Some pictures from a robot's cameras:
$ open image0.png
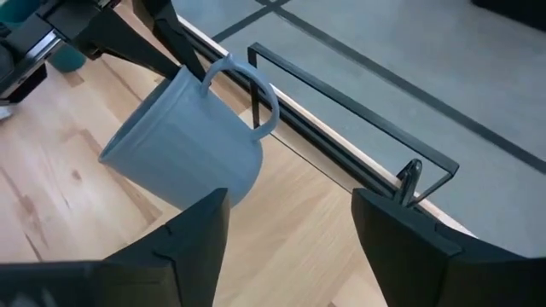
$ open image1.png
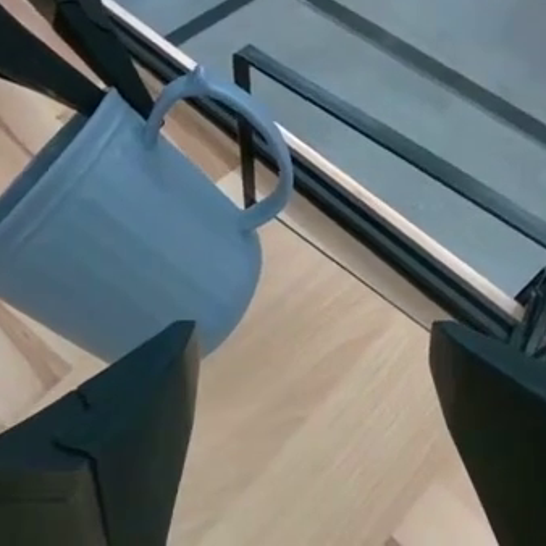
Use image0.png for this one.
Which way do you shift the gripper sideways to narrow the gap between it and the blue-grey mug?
left

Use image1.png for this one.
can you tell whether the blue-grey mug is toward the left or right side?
left

